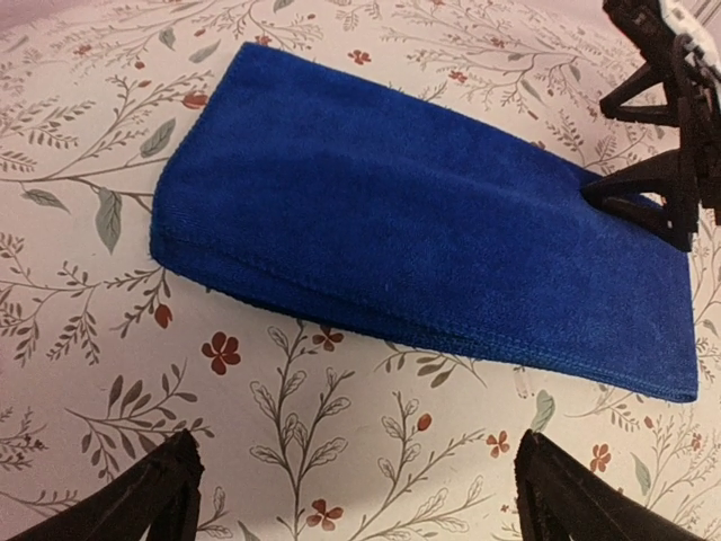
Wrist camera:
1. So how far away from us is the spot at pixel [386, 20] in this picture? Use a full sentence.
Along the camera's viewing axis, the spot at pixel [386, 20] is 273 mm out.
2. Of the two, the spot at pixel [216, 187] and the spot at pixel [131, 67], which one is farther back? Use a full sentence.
Comparing the spot at pixel [131, 67] and the spot at pixel [216, 187], the more distant object is the spot at pixel [131, 67].
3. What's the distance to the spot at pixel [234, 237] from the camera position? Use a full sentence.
The distance from the camera to the spot at pixel [234, 237] is 163 mm.
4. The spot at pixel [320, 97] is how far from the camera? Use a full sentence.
Along the camera's viewing axis, the spot at pixel [320, 97] is 206 mm out.
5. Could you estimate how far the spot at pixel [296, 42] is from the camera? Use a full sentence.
Seen from the camera, the spot at pixel [296, 42] lies at a depth of 239 mm.
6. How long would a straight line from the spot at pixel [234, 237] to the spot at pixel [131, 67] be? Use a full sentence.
Going straight from the spot at pixel [234, 237] to the spot at pixel [131, 67] covers 164 mm.
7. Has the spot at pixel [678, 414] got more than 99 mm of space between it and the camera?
Yes.
